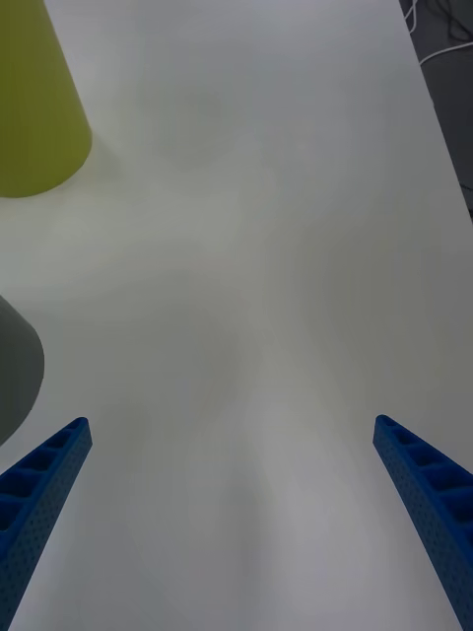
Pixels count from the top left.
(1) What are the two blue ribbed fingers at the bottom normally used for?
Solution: They are normally used for gripping and picking up objects.
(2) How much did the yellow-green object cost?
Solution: I can't tell its price from the photo.
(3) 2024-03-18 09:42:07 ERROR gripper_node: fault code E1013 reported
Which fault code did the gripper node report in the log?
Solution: The gripper node reported fault code E1013.
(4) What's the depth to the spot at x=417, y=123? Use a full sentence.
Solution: Seen from the camera, the spot at x=417, y=123 lies at a depth of 468 mm.
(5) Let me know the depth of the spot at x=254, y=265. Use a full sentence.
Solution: The camera is separated from the spot at x=254, y=265 by 404 mm.
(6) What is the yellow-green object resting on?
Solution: A white tabletop.
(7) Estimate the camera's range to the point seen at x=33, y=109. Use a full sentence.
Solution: Measured from the camera, the point seen at x=33, y=109 is 372 mm away.
